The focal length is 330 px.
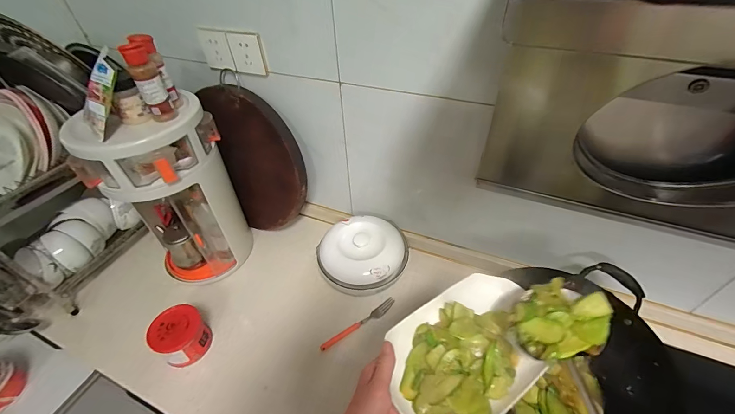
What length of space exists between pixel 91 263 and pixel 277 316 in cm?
48.2

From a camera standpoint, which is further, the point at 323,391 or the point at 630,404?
the point at 323,391

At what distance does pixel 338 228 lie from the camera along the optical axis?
808mm

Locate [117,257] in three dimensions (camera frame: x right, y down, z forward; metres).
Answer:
(-0.659, 0.133, 0.861)

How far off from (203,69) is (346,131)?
0.474 meters

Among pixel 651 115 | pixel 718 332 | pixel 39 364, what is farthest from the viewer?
pixel 39 364

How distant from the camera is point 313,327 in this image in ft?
2.390

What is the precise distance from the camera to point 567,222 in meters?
0.713

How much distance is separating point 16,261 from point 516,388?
98.6 cm

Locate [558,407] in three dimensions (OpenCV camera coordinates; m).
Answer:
(0.317, 0.333, 0.543)

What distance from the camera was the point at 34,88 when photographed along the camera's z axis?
68.8 cm

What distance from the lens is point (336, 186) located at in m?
0.885

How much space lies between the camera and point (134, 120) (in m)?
0.610

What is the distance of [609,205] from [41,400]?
137.9cm

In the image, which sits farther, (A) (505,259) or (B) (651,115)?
(A) (505,259)

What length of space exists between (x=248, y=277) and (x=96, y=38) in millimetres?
812

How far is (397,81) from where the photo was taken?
0.665 meters

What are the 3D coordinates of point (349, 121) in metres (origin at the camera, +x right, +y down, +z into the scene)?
(-0.040, -0.194, 0.739)

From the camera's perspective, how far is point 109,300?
82.8 centimetres

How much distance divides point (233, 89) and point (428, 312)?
2.117 ft

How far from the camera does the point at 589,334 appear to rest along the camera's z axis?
412 millimetres

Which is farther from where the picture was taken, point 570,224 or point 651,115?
point 570,224

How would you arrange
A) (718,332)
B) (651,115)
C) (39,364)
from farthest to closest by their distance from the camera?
(39,364)
(718,332)
(651,115)
